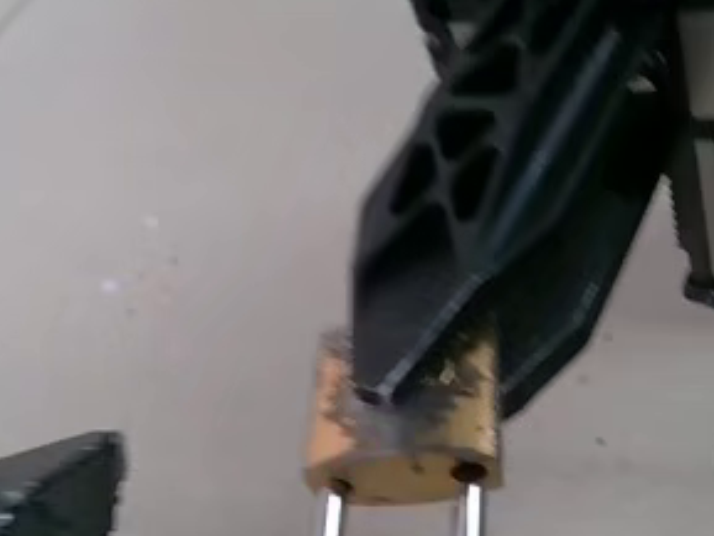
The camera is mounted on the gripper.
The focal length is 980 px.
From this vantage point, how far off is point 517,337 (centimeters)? I'd say 12.2 cm.
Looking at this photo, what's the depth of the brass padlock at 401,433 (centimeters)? That's 10.8 cm.
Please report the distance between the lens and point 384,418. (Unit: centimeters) It's about 11.0 cm away.
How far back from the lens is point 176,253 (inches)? Roughly 11.8 in from the viewpoint.
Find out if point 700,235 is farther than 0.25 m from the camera no
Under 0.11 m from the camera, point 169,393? no
